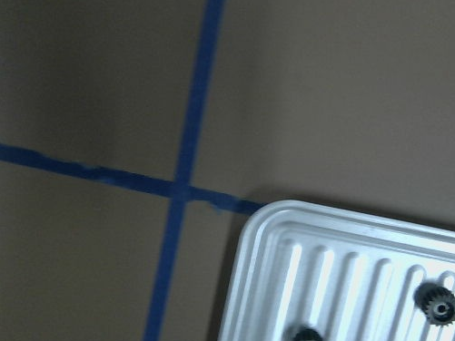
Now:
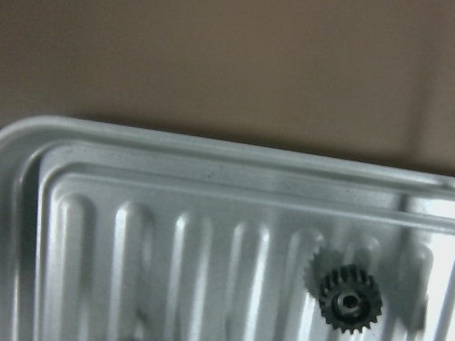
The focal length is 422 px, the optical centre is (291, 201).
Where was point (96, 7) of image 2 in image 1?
[312, 138]
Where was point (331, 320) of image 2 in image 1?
[430, 319]
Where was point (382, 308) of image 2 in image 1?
out of view
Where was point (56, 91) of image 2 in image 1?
[283, 181]
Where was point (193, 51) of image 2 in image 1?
[362, 163]
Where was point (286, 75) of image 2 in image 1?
[412, 178]
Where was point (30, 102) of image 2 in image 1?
[268, 186]
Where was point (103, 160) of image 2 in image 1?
[306, 220]
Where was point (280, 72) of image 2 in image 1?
[409, 176]
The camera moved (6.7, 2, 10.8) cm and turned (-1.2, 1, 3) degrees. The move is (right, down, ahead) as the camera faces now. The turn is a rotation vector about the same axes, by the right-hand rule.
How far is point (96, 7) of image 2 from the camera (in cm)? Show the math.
Match in image 1: (312, 138)
Lens distortion: small
With the camera's turn undone = (312, 138) rotated by (1.2, -1, -3) degrees = (301, 128)
Disparity in x = 301 − 96 = 205 px
Pixels from centre = 301 − 291 = 10 px
Depth = (focal length × move right − pixels from centre × move ahead) / disparity = (422 × 6.7 − 10 × 10.8) / 205 = (2827.4 − 108) / 205 = 2719.4 / 205 = 13.3 cm
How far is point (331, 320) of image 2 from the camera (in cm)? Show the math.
Match in image 1: (430, 319)
Lens distortion: small
With the camera's turn undone = (430, 319) rotated by (1.2, -1, -3) degrees = (427, 302)
Disparity in x = 427 − 331 = 96 px
Pixels from centre = 427 − 291 = 136 px
Depth = (focal length × move right − pixels from centre × move ahead) / disparity = (422 × 6.7 − 136 × 10.8) / 96 = (2827.4 − 1468.8) / 96 = 1358.6 / 96 = 14.2 cm
